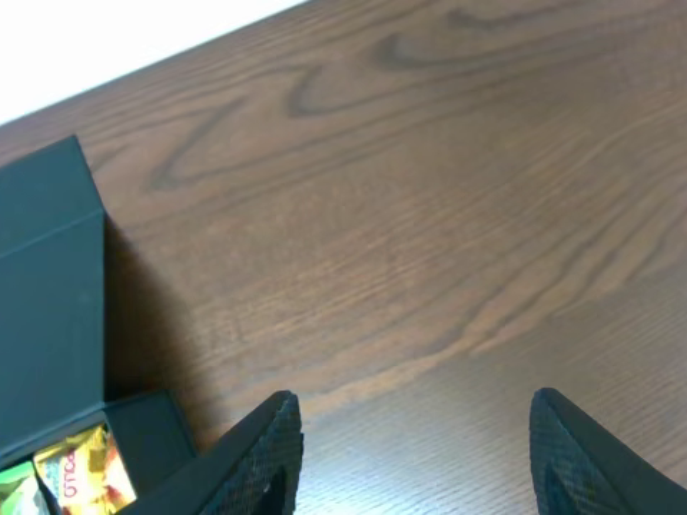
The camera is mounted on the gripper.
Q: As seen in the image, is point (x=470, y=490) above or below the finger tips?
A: Below.
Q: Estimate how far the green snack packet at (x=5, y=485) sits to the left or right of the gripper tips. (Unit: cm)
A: 29.9 cm to the left.
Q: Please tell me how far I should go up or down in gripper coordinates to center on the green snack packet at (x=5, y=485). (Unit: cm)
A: 22.5 cm down.
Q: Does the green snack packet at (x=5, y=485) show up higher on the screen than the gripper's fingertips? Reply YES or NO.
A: NO.
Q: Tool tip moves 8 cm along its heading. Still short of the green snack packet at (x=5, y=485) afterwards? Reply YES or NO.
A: YES.
